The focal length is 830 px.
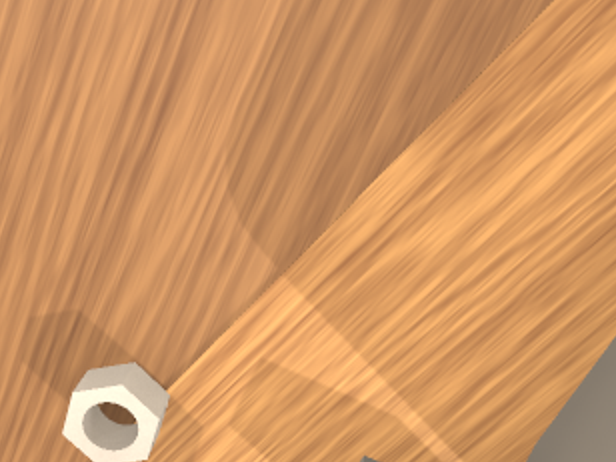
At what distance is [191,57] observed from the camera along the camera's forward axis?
0.220 meters

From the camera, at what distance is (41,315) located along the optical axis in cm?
25.0

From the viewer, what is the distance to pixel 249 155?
228 mm

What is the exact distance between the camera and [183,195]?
233 millimetres

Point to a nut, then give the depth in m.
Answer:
(109,433), 0.253 m

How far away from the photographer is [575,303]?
233 mm

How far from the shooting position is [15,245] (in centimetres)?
24.3
